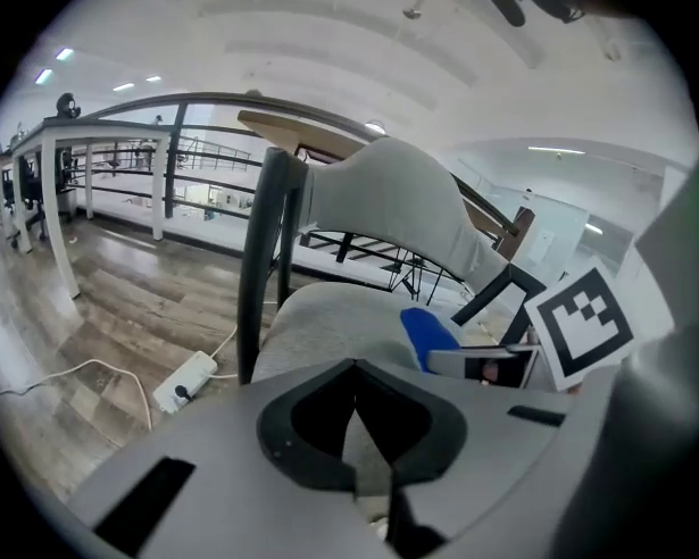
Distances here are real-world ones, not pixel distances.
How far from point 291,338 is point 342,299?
128 mm

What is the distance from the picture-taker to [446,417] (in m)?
0.04

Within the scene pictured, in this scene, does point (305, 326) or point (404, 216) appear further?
point (404, 216)

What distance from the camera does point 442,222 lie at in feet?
1.34

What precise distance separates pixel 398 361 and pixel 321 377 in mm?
161

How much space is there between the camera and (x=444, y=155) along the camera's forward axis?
2.86 metres

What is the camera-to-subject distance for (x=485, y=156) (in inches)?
85.85

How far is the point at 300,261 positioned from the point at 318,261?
0.429 ft

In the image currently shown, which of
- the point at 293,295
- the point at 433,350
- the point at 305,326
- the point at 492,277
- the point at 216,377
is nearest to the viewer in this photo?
the point at 433,350

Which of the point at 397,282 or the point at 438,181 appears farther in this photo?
the point at 397,282

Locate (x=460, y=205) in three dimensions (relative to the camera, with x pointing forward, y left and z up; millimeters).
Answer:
(393, -299, 200)

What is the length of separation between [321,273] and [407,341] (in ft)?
3.04

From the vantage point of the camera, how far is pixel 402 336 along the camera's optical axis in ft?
0.85

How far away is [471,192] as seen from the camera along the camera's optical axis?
1.04 metres

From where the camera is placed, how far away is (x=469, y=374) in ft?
0.40

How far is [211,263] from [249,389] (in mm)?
1136

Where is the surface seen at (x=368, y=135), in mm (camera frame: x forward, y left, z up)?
(830, -113, 845)

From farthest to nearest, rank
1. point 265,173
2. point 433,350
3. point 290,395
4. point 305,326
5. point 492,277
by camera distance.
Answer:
1. point 492,277
2. point 305,326
3. point 433,350
4. point 265,173
5. point 290,395

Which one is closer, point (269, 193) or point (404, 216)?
point (269, 193)

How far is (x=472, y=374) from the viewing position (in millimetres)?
119

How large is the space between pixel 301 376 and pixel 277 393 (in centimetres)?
1.8

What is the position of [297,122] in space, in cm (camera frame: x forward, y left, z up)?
(31.2, 12.4, 37.3)

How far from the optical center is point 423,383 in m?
0.07
